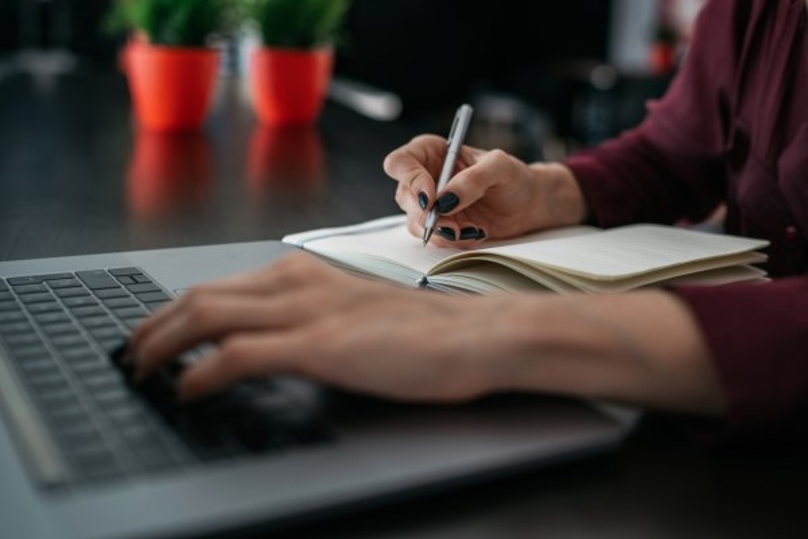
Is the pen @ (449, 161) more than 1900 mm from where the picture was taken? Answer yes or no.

No

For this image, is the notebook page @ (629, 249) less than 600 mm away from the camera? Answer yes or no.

No

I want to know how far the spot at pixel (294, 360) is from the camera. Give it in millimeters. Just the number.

631

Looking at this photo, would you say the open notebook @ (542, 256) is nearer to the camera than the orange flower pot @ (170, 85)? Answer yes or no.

Yes

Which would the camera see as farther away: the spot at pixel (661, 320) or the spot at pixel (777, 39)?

spot at pixel (777, 39)

